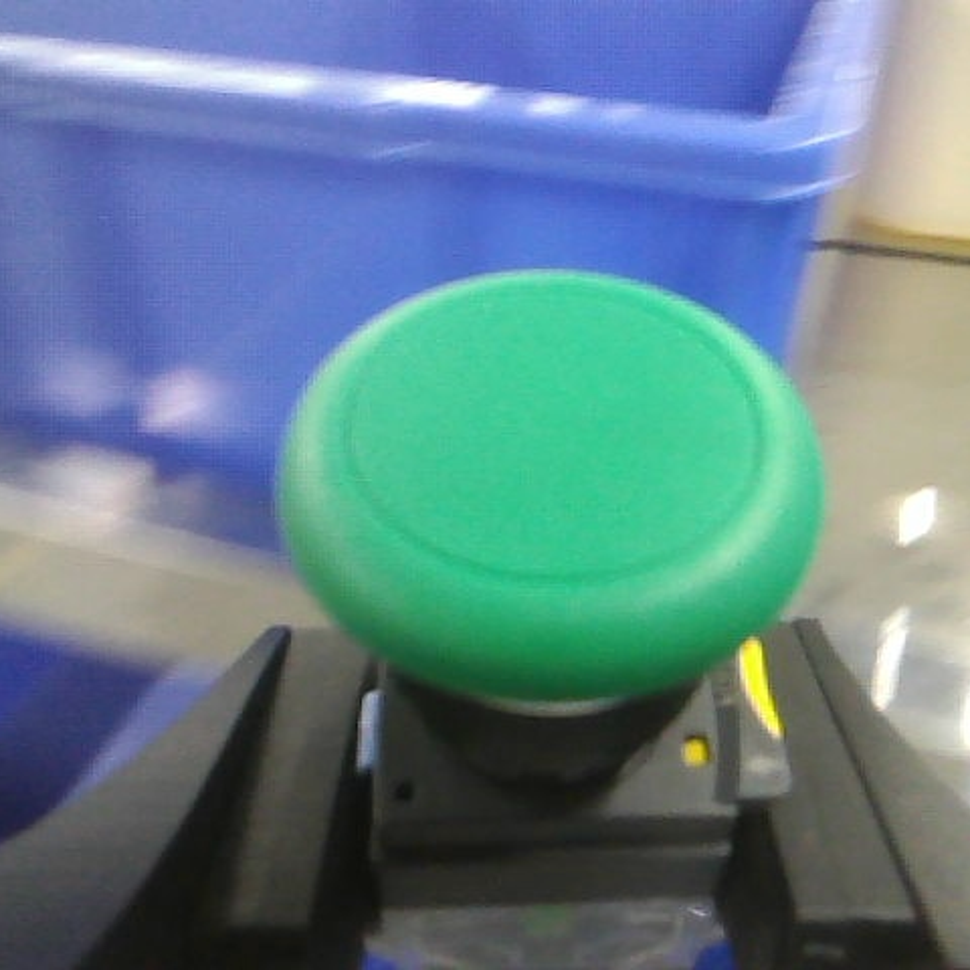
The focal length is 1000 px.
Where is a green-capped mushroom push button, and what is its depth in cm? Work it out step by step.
Position in the image: (550, 479)
Endpoints: (279, 487), (821, 487)
Apparent span = 821 - 279 = 542 px
Actual span ~ 4.3 cm
Distance = focal length * actual span / apparent span = 1000 * 4.3 / 542 = 7.9 cm
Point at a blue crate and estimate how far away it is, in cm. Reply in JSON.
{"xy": [172, 192], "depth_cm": 32.4}
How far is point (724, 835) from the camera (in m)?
0.090
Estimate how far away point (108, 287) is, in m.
0.356
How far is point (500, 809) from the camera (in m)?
0.088
